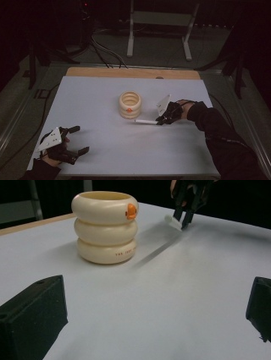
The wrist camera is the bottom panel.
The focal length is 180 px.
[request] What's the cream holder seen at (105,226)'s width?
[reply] 9.8 cm
